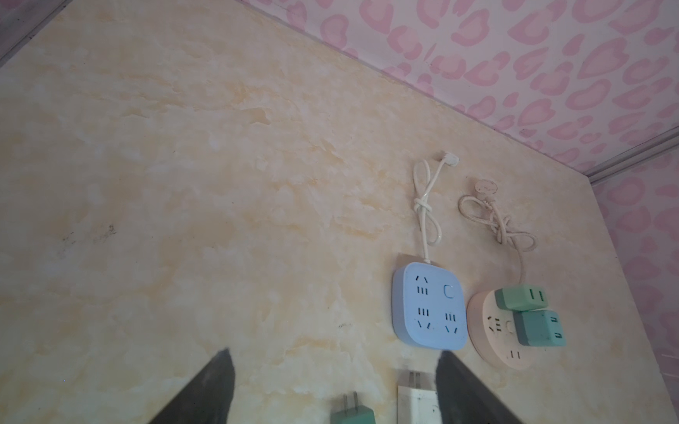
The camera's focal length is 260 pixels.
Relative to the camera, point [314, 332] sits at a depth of 29.8 cm.
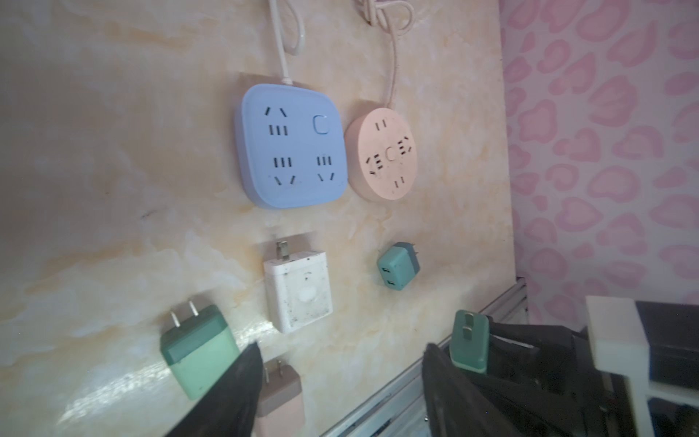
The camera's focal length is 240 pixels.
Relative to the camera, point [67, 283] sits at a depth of 15.4 cm.
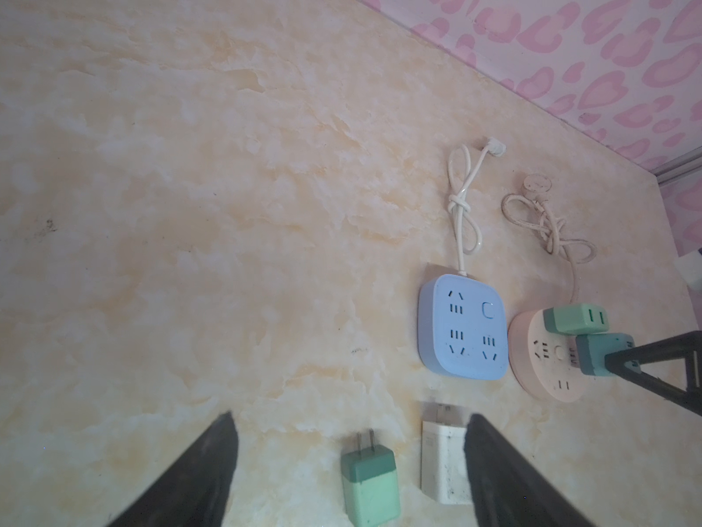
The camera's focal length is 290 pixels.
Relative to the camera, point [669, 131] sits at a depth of 60.8 cm.
